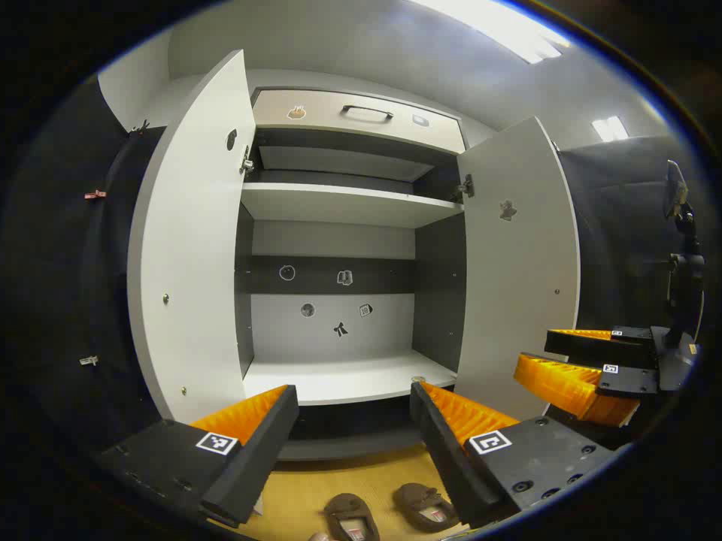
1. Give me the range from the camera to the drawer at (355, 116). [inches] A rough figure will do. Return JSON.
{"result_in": 17}
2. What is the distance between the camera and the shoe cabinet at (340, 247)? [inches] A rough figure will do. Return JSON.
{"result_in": 27}
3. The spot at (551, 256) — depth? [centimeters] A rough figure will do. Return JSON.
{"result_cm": 27}
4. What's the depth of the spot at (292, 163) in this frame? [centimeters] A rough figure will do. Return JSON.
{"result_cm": 60}
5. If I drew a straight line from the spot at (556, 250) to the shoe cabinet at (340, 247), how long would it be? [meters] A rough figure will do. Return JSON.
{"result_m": 0.55}
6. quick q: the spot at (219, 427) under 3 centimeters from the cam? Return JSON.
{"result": false}
